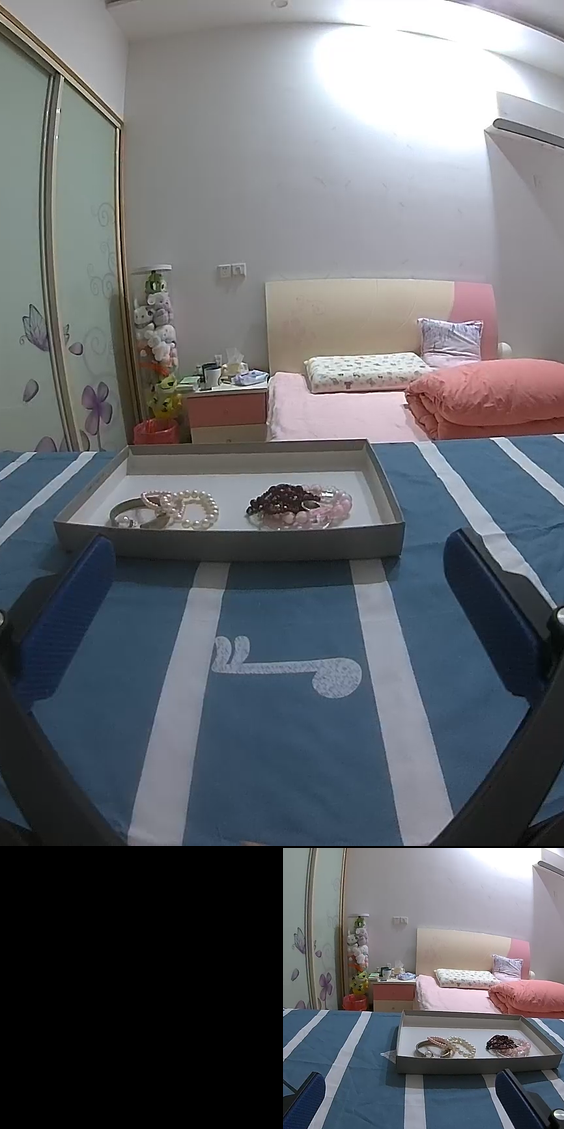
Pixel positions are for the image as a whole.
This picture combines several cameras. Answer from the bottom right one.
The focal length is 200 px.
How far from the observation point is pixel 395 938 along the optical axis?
7.718 feet

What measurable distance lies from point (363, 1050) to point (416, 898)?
223.4cm

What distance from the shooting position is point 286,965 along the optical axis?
1.132 meters

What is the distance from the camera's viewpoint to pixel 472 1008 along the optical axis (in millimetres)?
1534

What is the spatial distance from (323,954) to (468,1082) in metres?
1.837

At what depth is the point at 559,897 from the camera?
238.5 centimetres

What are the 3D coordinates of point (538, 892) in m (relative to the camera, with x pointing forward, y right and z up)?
(2.347, 1.624, 1.411)

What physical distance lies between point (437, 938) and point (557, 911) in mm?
1952

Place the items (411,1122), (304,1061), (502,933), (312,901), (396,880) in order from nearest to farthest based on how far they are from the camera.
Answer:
(411,1122)
(304,1061)
(312,901)
(396,880)
(502,933)

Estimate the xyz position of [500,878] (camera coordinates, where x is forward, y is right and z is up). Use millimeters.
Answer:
(2274, 1019, 1469)

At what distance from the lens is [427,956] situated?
236.3cm

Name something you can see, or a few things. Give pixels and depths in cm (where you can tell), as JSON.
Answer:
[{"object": "dark red bead bracelet", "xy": [499, 1042]}, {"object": "silver bangle", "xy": [426, 1048]}, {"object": "white pearl bracelet", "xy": [463, 1046]}, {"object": "nightstand", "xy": [393, 996], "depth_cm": 215.1}, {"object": "pink bed", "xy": [494, 997], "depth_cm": 171.0}, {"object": "shallow grey tray", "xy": [478, 1063], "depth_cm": 31.1}]

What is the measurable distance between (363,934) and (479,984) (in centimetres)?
132.6

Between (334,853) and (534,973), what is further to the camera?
(534,973)

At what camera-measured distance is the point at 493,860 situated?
86.85 inches

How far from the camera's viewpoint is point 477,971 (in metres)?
2.427

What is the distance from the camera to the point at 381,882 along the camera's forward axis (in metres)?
2.175

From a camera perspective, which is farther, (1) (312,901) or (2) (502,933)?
(2) (502,933)
